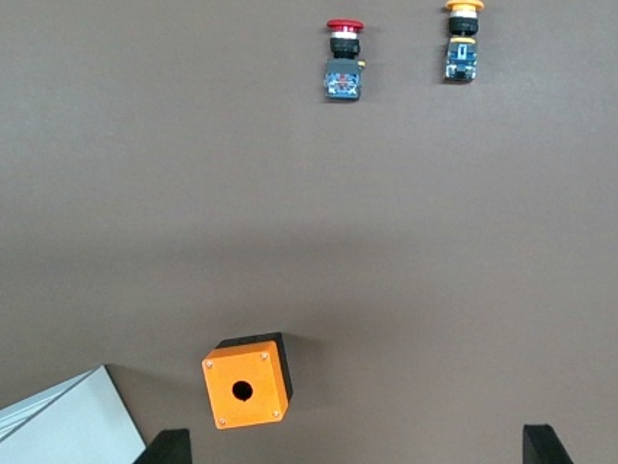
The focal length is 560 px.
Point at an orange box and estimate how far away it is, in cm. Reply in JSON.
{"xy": [247, 376], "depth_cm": 58.0}
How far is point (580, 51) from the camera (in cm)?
58.7
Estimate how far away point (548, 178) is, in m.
0.607
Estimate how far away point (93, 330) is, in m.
0.640
